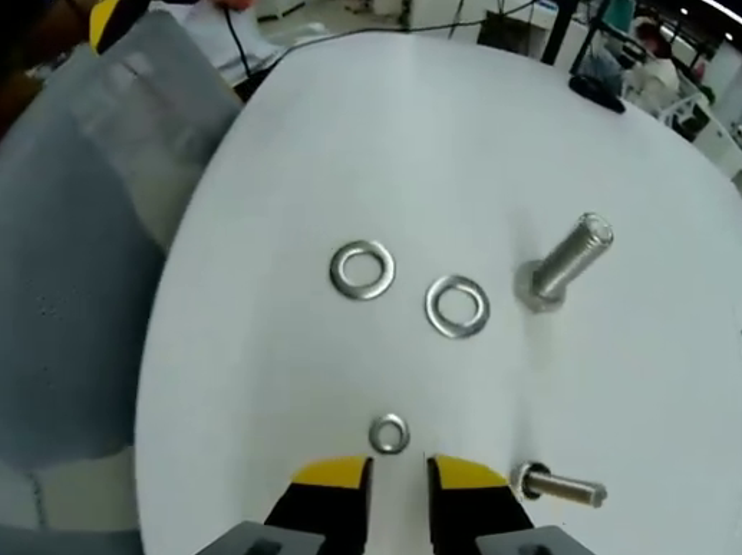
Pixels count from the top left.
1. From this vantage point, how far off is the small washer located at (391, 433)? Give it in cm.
~13.8 cm
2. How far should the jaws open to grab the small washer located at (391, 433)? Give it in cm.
~1.9 cm
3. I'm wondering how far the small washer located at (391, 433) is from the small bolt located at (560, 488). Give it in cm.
~8.1 cm
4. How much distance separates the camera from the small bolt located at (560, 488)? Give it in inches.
~3.7 in
